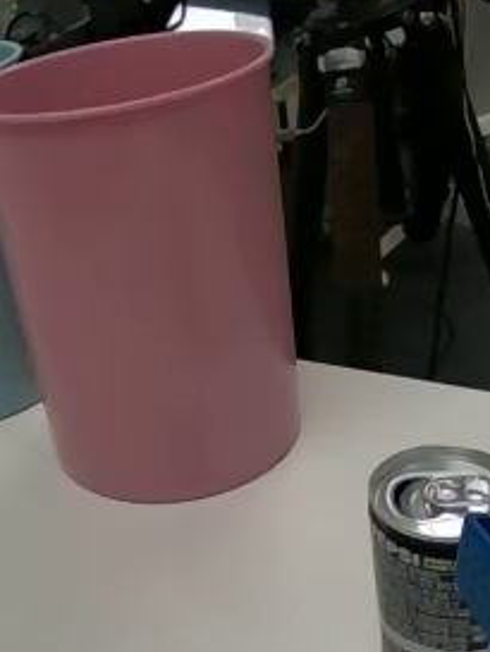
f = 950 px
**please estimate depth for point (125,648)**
42.0 centimeters

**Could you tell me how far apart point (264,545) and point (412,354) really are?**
173.2 centimeters

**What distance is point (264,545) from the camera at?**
47.4 centimeters

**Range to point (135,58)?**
54.4 centimeters

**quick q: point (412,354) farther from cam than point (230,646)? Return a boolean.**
True

